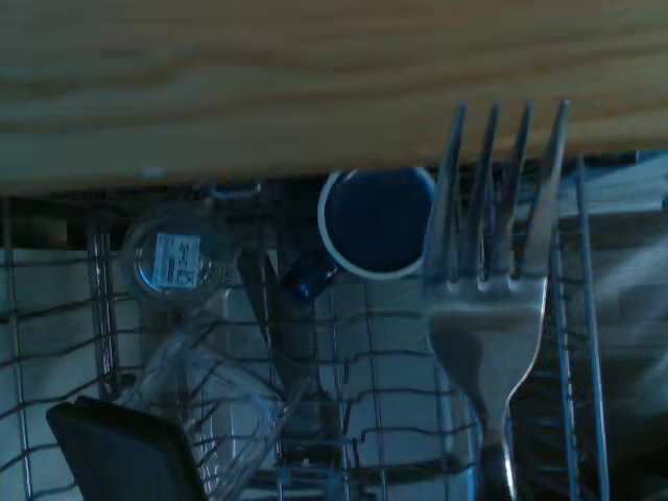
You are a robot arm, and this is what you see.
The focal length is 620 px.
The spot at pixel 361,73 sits 23.4 centimetres from the camera.
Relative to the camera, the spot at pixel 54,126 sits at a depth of 23.8 centimetres.
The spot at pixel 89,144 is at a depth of 23.7 centimetres.
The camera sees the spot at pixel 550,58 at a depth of 23.2 centimetres.
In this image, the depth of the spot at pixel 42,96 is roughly 23.8 centimetres.
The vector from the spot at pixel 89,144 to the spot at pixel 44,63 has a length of 3.5 centimetres.
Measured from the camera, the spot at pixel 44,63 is 23.8 centimetres away.
